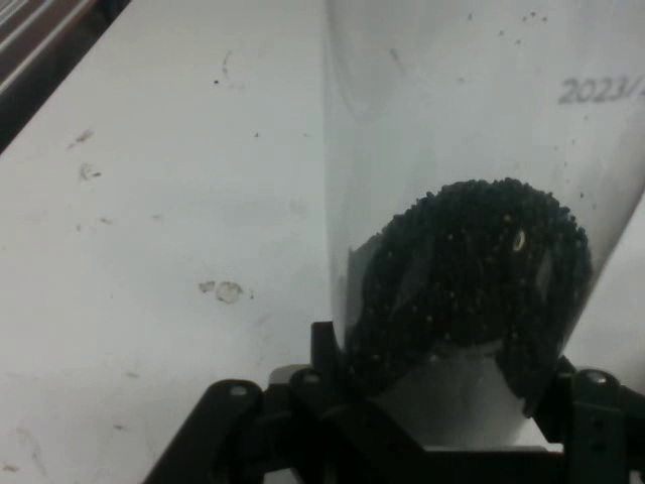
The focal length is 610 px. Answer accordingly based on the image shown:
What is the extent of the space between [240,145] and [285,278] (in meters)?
0.112

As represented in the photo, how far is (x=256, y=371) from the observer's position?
0.818 feet

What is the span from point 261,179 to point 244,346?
11.4cm

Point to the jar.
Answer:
(474, 202)

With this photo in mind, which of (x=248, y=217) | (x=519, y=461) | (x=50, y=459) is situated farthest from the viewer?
(x=248, y=217)

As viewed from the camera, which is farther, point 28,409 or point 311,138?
point 311,138

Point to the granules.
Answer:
(474, 271)

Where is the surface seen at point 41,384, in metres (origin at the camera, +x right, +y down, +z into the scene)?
(-0.112, 0.057, 0.246)

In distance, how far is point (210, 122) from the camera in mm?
383

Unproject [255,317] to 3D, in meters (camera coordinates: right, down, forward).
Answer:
(-0.030, 0.034, 0.270)

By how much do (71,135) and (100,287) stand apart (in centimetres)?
13.4

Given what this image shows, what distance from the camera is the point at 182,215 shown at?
1.049ft

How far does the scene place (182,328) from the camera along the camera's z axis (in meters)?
0.266

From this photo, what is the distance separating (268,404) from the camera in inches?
5.30

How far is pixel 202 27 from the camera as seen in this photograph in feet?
1.572

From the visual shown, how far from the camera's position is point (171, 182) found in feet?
1.117

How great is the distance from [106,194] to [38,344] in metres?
0.100

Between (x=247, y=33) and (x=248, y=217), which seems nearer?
(x=248, y=217)

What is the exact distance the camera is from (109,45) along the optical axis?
458 mm
